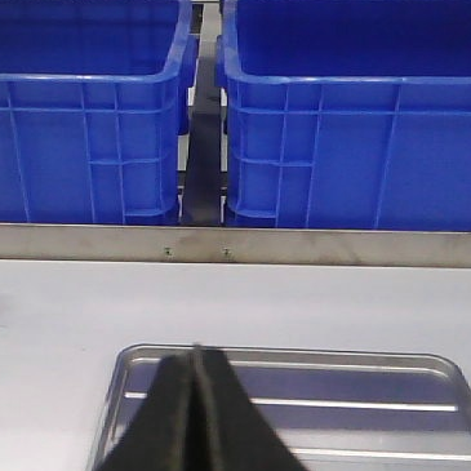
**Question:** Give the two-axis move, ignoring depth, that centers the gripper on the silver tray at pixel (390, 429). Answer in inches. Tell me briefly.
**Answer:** It needs 4.8 inches to the right and 6.9 inches down.

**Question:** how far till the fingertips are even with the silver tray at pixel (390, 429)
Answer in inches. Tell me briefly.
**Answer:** About 8.4 inches.

